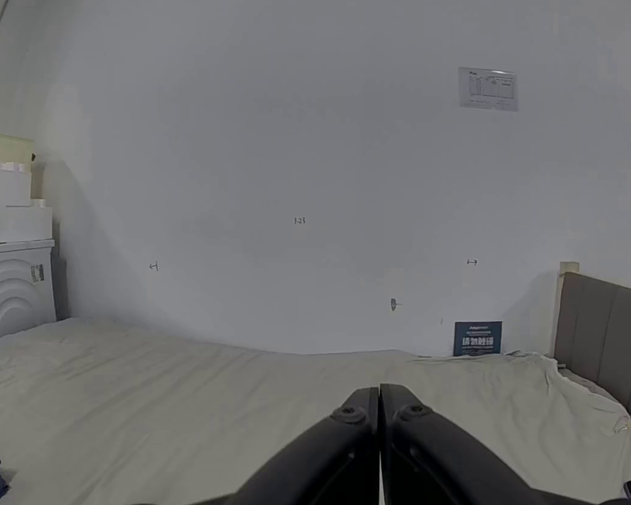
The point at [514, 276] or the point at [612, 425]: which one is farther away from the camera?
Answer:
The point at [514, 276]
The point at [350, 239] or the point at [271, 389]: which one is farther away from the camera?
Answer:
The point at [350, 239]
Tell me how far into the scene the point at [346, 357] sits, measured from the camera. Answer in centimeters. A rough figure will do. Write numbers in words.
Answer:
One hundred thirteen centimetres
